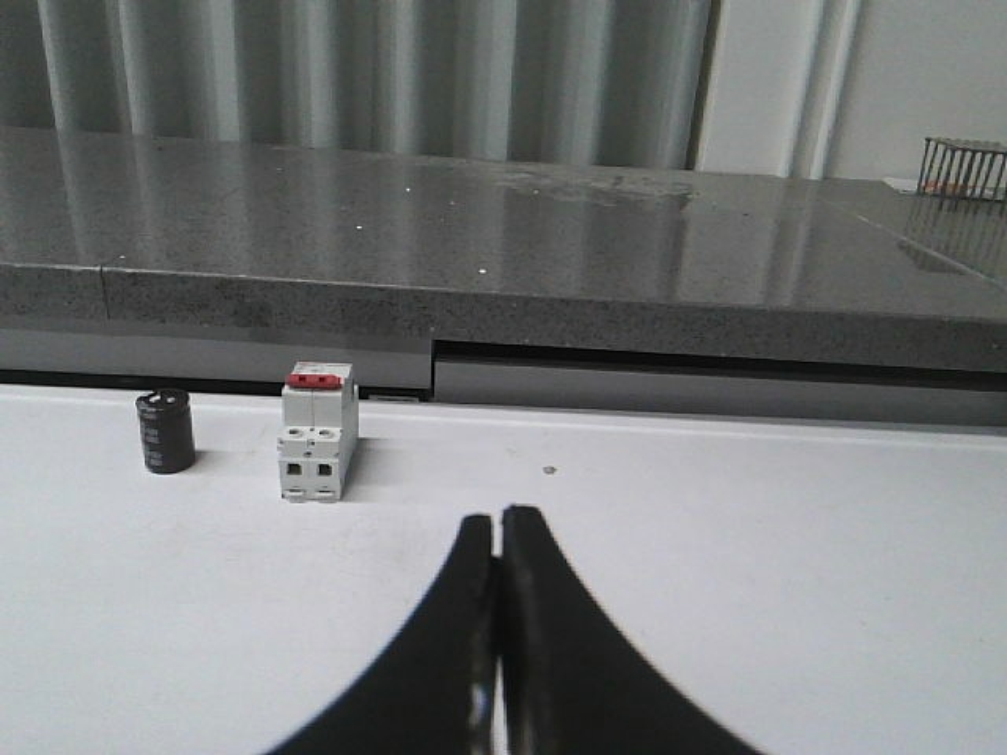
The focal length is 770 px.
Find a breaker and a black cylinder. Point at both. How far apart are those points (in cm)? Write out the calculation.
Breaker: pixel (317, 441), depth ~ 45.1 cm
Black cylinder: pixel (162, 409), depth ~ 46.7 cm
Gap in the image plane ~ 9.7 cm
Depth gap = 46.7 - 45.1 = 1.6 cm
Total distance = sqrt(gap in the image plane**2 + depth gap**2) = sqrt(9.7**2 + 1.6**2) = 9.8 cm
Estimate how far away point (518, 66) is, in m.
1.038
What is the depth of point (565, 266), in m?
0.617
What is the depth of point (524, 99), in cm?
106.1
